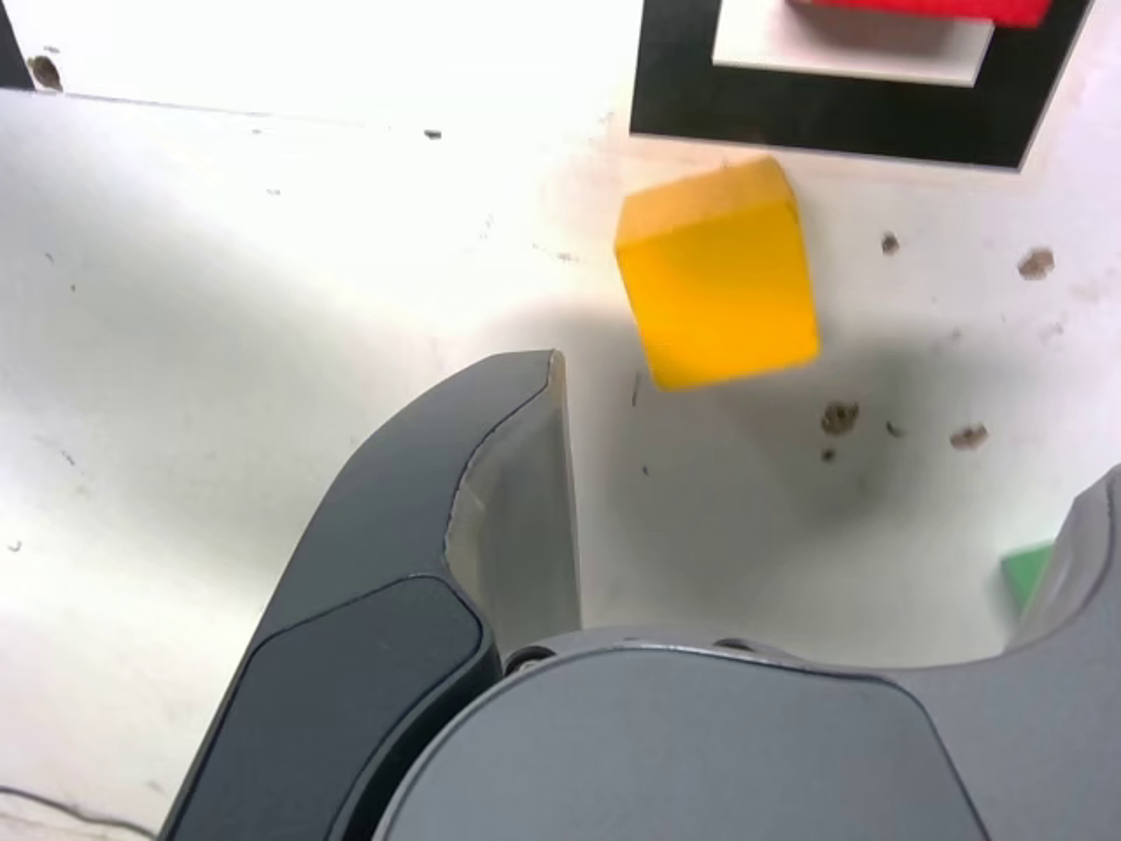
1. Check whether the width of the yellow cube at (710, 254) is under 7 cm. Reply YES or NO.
YES
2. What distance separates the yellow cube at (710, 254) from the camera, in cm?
approx. 14.9 cm
